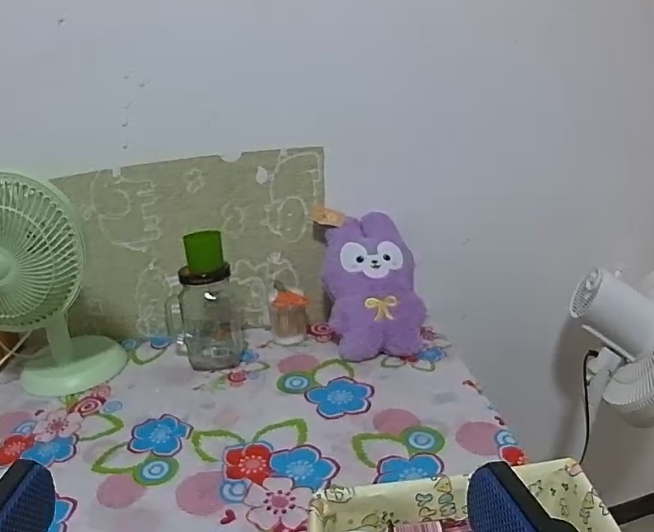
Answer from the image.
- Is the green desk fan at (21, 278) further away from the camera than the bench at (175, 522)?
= Yes.
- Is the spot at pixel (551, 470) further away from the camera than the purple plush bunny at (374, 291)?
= No.
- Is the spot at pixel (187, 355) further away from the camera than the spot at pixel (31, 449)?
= Yes.
